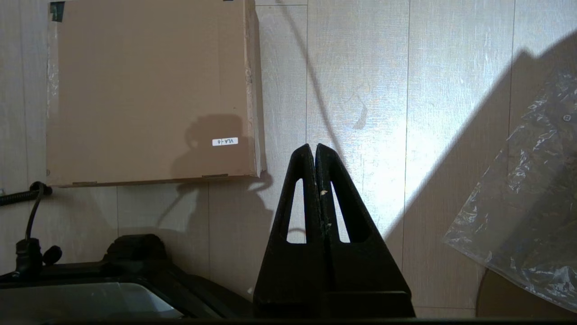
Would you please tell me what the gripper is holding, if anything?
The gripper isn't holding anything; its fingers are closed together.

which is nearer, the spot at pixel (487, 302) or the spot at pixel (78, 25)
the spot at pixel (78, 25)

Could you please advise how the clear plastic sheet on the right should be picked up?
Pinch a loose edge gently

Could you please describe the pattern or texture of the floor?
Pale wood-grain planks

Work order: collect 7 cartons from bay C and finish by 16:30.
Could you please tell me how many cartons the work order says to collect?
The work order says to collect 7 cartons.

